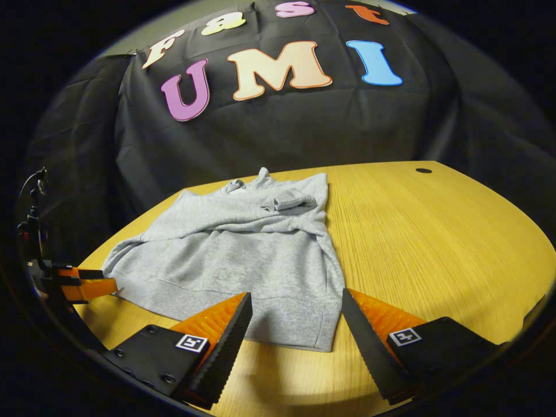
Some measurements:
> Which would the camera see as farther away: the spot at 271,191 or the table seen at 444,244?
The spot at 271,191
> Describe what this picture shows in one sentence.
A grey garment lies on a wooden table in front of a black cloth backdrop with colourful letters, with black and orange gripper fingers in the foreground.
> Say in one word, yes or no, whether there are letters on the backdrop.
Yes
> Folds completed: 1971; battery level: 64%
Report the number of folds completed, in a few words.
1971 folds
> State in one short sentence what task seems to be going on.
A grey garment seems to be being folded on a table.
